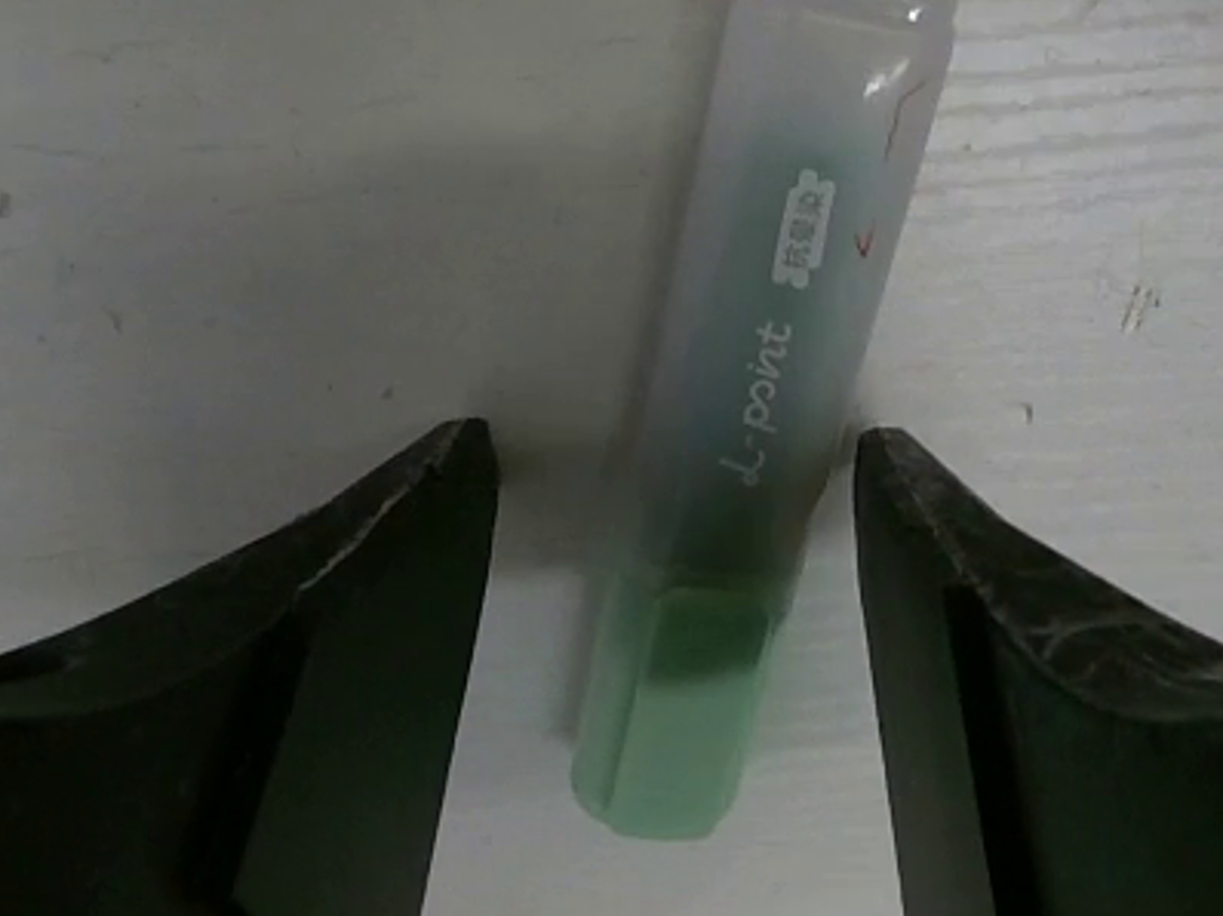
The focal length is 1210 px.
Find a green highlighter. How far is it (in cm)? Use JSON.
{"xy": [837, 56], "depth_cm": 12.7}
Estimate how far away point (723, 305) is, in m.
0.134
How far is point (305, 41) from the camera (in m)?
0.127
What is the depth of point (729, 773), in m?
0.158
